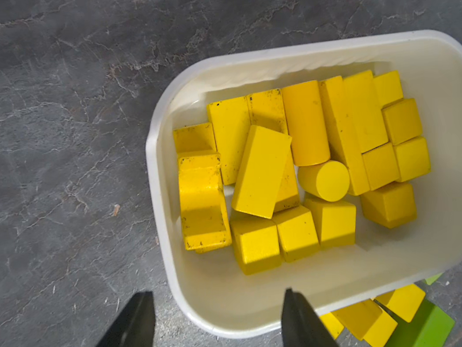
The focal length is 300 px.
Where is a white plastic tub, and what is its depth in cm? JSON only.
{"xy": [231, 302], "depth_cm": 20.2}
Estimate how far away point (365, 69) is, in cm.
24.5
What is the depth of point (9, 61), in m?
0.21
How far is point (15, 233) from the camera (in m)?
0.21
